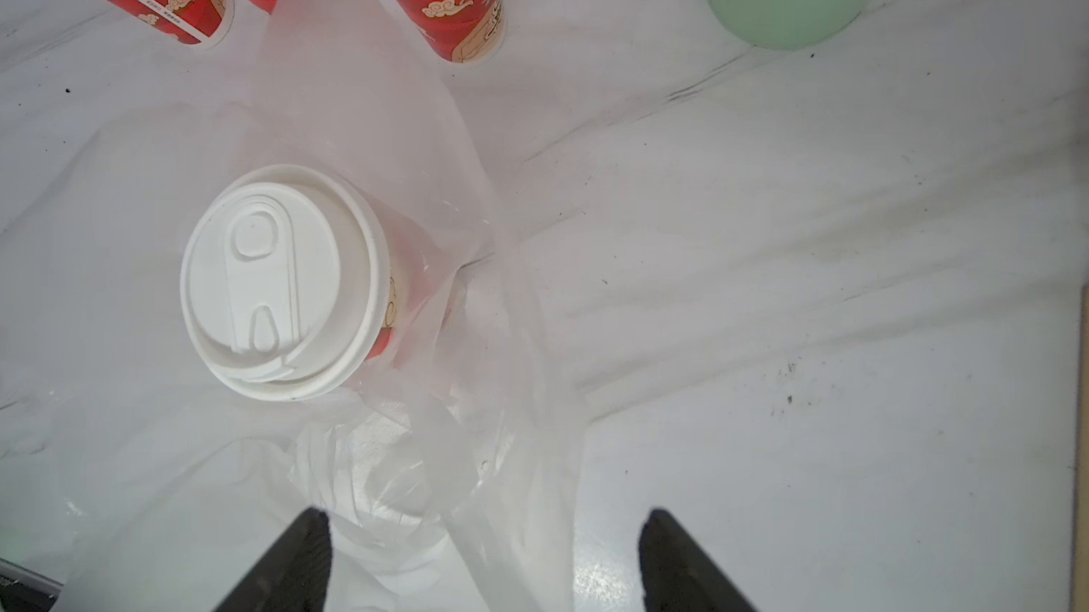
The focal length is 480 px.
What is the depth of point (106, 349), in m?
0.411
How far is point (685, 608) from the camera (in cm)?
7.7
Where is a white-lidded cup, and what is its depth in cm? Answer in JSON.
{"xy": [291, 288], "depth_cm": 17.8}
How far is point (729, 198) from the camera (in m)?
0.317
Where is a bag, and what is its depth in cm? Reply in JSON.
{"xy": [43, 433], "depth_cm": 41.8}
